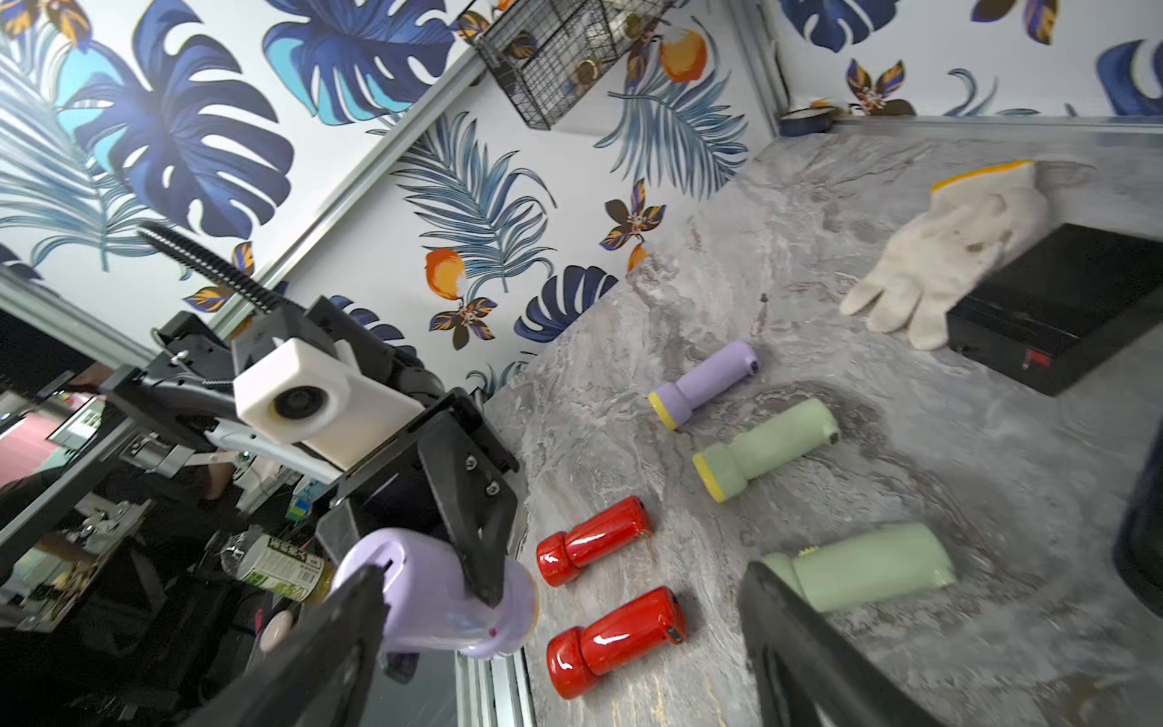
How long is the red flashlight seen at (648,624) in reality? (Unit: cm)
It's 12.7 cm long.
Let me know the depth of the red flashlight seen at (648,624). (Unit: cm)
It's 33.2 cm away.
